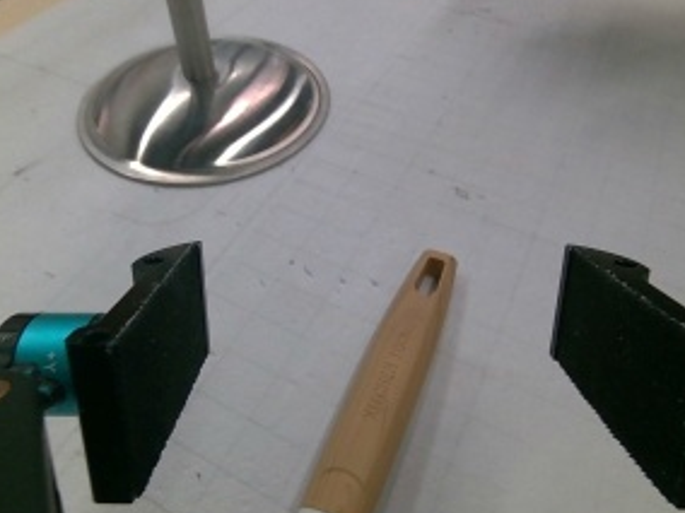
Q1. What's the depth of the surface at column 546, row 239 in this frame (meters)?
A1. 0.249m

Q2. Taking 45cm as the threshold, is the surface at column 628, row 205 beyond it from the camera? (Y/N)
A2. N

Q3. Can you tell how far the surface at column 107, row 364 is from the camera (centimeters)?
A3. 6.7cm

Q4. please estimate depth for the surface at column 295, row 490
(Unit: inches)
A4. 6.8in

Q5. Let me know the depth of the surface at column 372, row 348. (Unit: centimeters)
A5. 19.1cm

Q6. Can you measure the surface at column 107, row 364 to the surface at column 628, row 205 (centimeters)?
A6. 26.7cm

